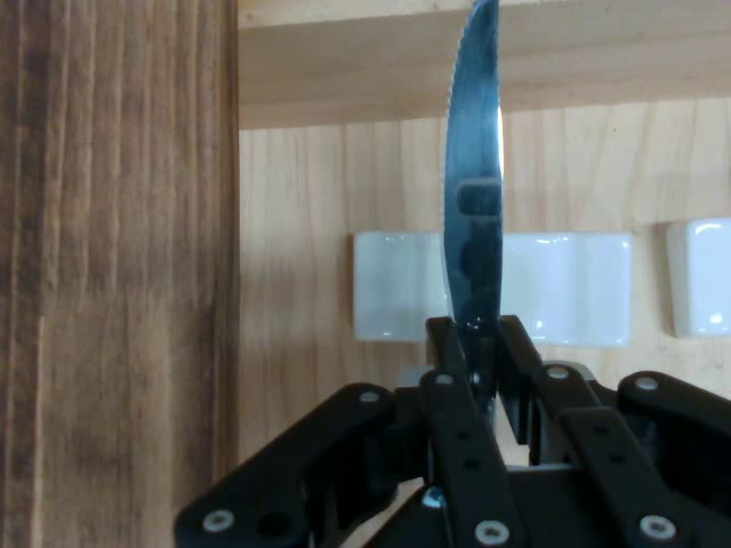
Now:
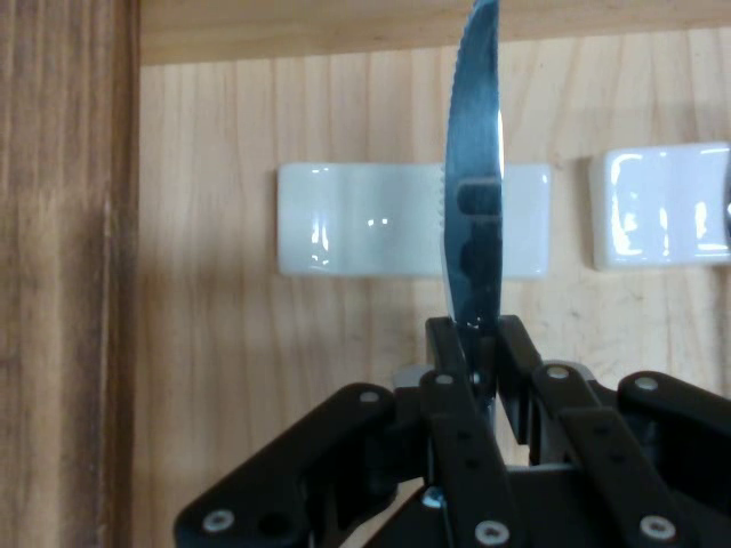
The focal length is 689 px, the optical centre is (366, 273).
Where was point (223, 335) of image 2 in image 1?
[297, 400]
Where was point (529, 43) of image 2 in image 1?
[601, 108]
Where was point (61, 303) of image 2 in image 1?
[172, 401]
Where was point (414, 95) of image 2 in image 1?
hidden
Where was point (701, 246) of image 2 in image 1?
out of view
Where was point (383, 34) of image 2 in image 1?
hidden
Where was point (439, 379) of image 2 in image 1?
on the gripper
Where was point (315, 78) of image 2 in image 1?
[386, 143]
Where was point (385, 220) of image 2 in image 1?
hidden
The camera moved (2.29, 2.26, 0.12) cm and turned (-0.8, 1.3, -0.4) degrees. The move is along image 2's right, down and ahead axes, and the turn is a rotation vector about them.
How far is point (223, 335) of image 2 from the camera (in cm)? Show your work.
In image 1: (297, 400)
Lens distortion: small
Corrected for the turn = (297, 400) rotated by (0.8, -1.3, 0.4) degrees = (281, 390)
Shift in x = 281 - 223 = 58 px
Pixels from centre = 281 - 366 = -85 px
Depth = (focal length * move right - pixels from centre * move ahead) / shift = (689 * 2.29 - (-85) * 0.12) / 58 = (1577.81 - (-10.2)) / 58 = 1588.01 / 58 = 27.4 cm
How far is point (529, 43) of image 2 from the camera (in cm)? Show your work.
In image 1: (601, 108)
Lens distortion: small
Corrected for the turn = (601, 108) rotated by (0.8, -1.3, 0.4) degrees = (586, 101)
Shift in y = 101 - 43 = 58 px
Pixels from centre = 101 - 273 = -172 px
Depth = (focal length * move down - pixels from centre * move ahead) / shift = (689 * 2.26 - (-172) * 0.12) / 58 = (1557.14 - (-20.64)) / 58 = 1577.78 / 58 = 27.2 cm
